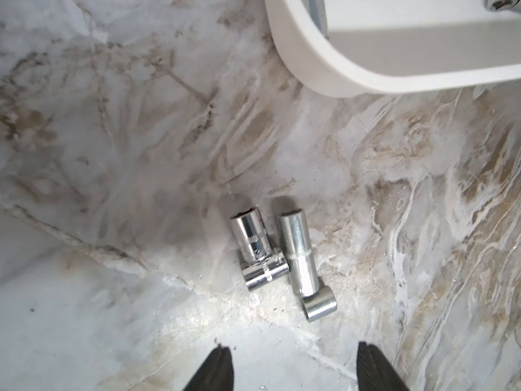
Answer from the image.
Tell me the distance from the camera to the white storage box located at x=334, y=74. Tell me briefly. 11 cm.
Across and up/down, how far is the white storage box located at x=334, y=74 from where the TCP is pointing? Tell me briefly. Shift 1 cm to the right and 8 cm up.
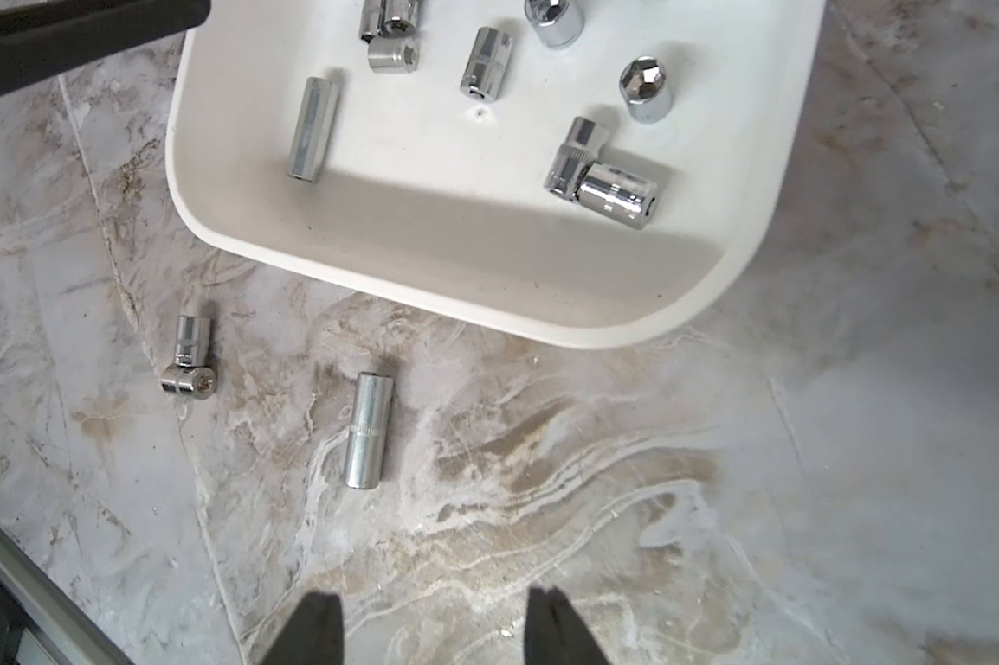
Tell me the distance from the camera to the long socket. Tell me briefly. 26 cm.
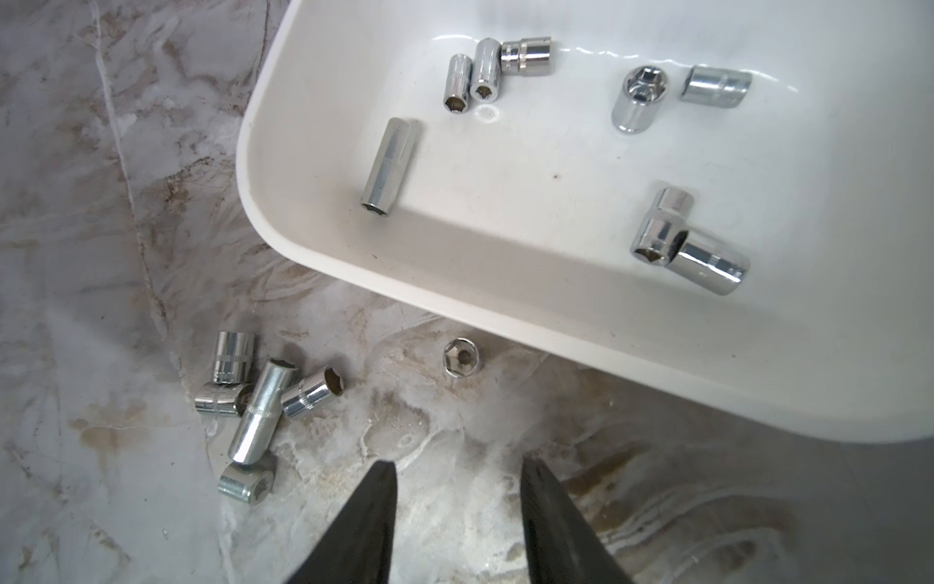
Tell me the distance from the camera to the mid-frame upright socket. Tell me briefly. 17 cm.
